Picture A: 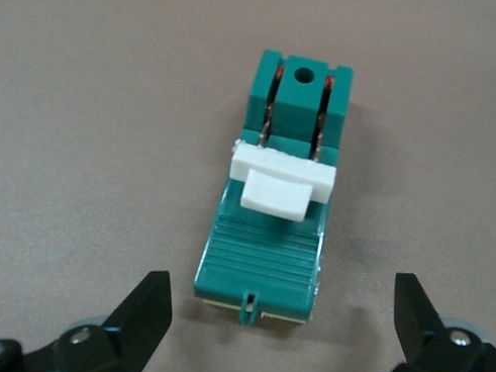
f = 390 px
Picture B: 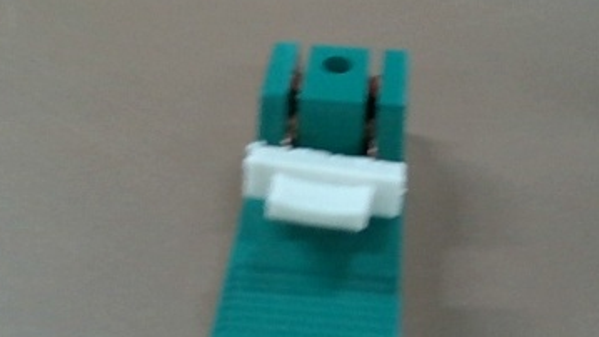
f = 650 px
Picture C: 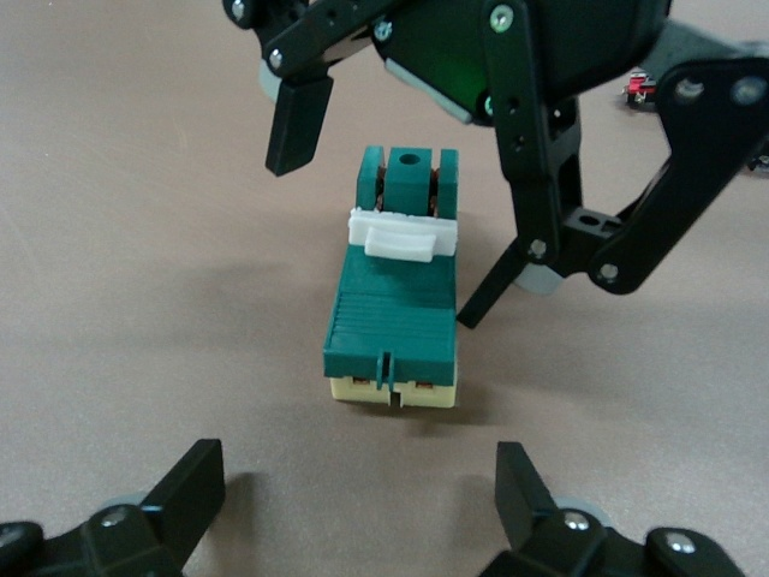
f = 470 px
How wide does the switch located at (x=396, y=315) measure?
42 mm.
